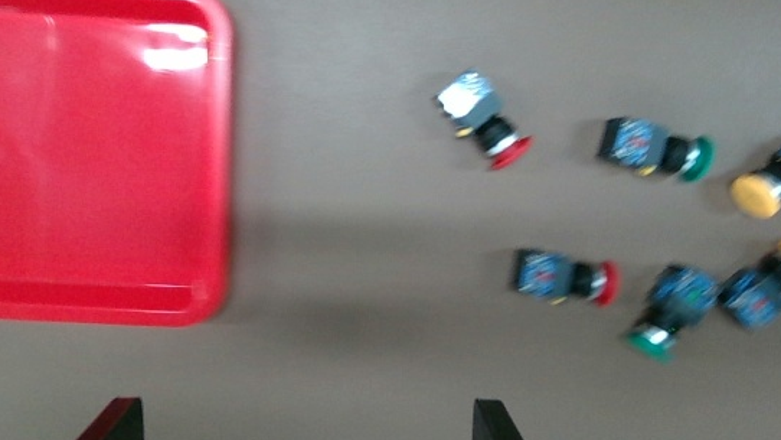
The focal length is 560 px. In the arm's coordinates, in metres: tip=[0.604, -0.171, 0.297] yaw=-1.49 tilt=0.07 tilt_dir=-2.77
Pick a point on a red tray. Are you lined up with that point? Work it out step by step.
Red tray: at (56, 107)
Going straight down, the gripper lands at: (324, 218)
Error right in the image ~ -0.211 m
Error up in the image ~ 0.094 m
Image right, in the arm's axes = (cos(yaw), sin(yaw)) = (cos(-1.49), sin(-1.49)) = (0.081, -0.997)
Image up, in the arm's axes = (-sin(yaw), cos(yaw)) = (0.997, 0.081)
Move = error right * image right + error up * image up = -0.211 * (0.081, -0.997) + 0.094 * (0.997, 0.081) = (0.077, 0.218) m
Target = tip + move = (0.604, -0.171) + (0.077, 0.218) = (0.681, 0.047) m
Length of the move = sqrt(0.077**2 + 0.218**2) = 0.231 m
Lined up (within 0.02 m)? 0.231 >= 0.02, so no
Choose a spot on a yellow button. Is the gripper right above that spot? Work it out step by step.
Yellow button: at (751, 192)
Going straight down, the gripper lands at: (324, 218)
Error right in the image ~ 0.348 m
Error up in the image ~ 0.017 m
Image right, in the arm's axes = (cos(yaw), sin(yaw)) = (cos(-1.49), sin(-1.49)) = (0.081, -0.997)
Image up, in the arm's axes = (-sin(yaw), cos(yaw)) = (0.997, 0.081)
Move = error right * image right + error up * image up = 0.348 * (0.081, -0.997) + 0.017 * (0.997, 0.081) = (0.045, -0.346) m
Target = tip + move = (0.604, -0.171) + (0.045, -0.346) = (0.649, -0.517) m
Length of the move = sqrt(0.045**2 + (-0.346)**2) = 0.349 m
Lined up (within 0.02 m)? 0.349 >= 0.02, so no
